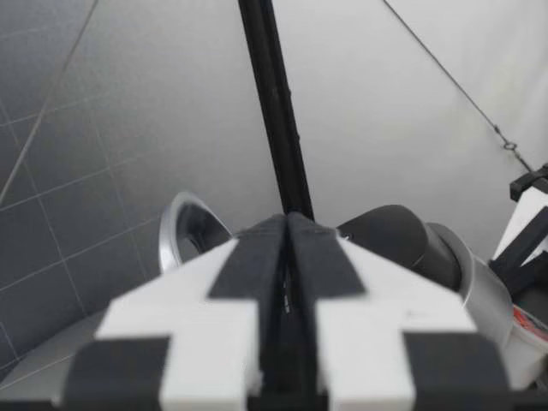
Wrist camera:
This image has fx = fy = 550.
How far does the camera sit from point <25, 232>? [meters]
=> About 0.354 meters from the camera.
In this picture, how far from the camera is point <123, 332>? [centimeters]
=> I'd say 6.2 centimeters.
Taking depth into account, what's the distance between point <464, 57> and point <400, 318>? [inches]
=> About 23.7 inches, straight-line.
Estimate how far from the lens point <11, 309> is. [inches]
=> The camera is 13.9 inches from point <11, 309>.
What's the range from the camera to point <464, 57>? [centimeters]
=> It's roughly 61.1 centimeters from the lens.
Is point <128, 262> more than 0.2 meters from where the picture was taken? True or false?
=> true
